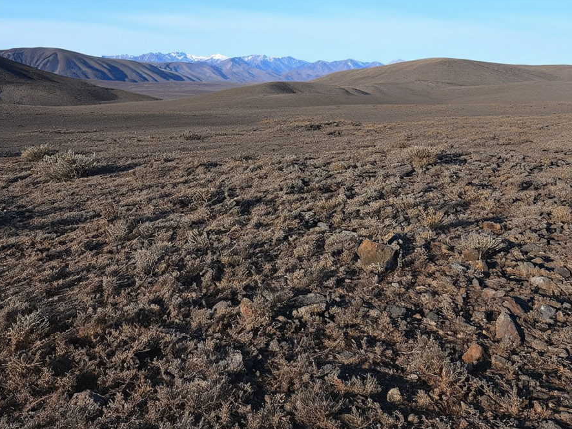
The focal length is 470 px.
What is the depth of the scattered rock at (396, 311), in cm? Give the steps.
Opposite edges: (386, 310), (405, 313)
Actual size: about 19.2 cm
Size in pixels = sqrt((405 - 386)^2 + (313 - 310)^2) = 19 px
Depth = focal length * actual size / size in pixels = 470 * 19.2 / 19 = 474.9 cm
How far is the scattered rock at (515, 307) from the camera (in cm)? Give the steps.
Opposite edges: (503, 297), (524, 314)
Actual size: about 26.2 cm
Size in pixels = sqrt((524 - 503)^2 + (314 - 297)^2) = 27 px
Depth = focal length * actual size / size in pixels = 470 * 26.2 / 27 = 456.1 cm
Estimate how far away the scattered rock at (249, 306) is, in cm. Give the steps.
Opposite edges: (247, 298), (247, 317)
Actual size: about 19.6 cm
Size in pixels = 317 - 298 = 19 px
Depth = focal length * actual size / size in pixels = 470 * 19.6 / 19 = 484.8 cm
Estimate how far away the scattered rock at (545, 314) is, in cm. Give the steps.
Opposite edges: (535, 312), (556, 312)
Actual size: about 20.0 cm
Size in pixels = 556 - 535 = 21 px
Depth = focal length * actual size / size in pixels = 470 * 20.0 / 21 = 447.6 cm
